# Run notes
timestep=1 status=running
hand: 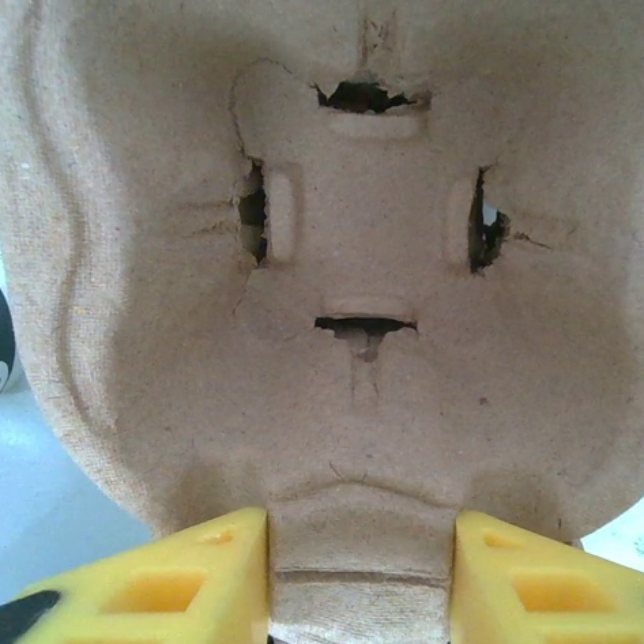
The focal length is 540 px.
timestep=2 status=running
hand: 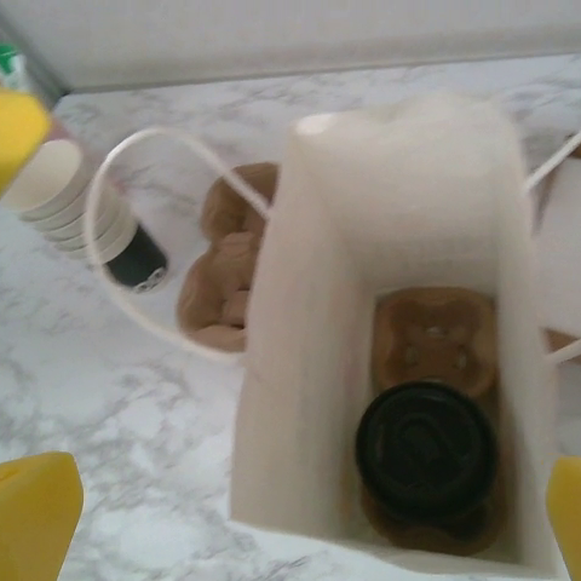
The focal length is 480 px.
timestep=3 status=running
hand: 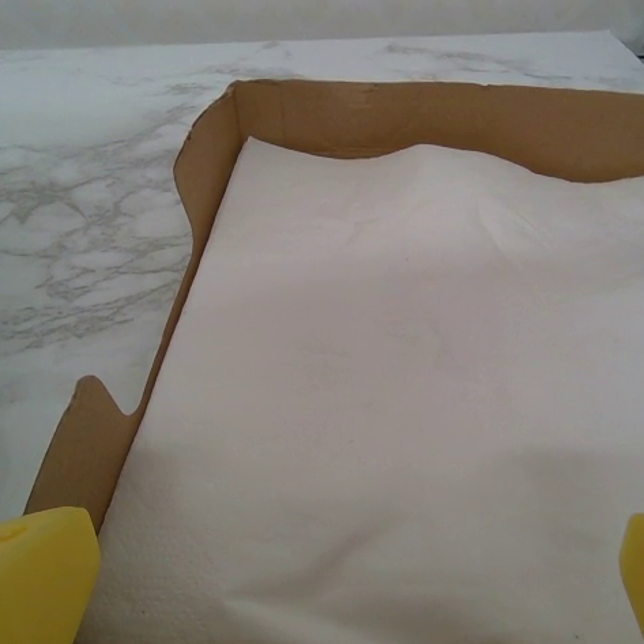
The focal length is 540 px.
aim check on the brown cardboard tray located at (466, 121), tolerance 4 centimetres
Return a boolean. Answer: false
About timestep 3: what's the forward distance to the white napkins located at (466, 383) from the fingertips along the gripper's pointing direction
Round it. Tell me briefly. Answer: Something like 7 centimetres.
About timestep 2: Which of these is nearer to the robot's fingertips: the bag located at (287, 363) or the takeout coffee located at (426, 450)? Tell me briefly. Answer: Looks like the bag.
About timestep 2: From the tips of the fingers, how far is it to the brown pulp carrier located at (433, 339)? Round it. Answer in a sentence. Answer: It's 38 centimetres.
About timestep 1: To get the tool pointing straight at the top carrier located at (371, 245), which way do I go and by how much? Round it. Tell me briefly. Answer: 0 centimetres right and 4 centimetres up, then it's aligned.
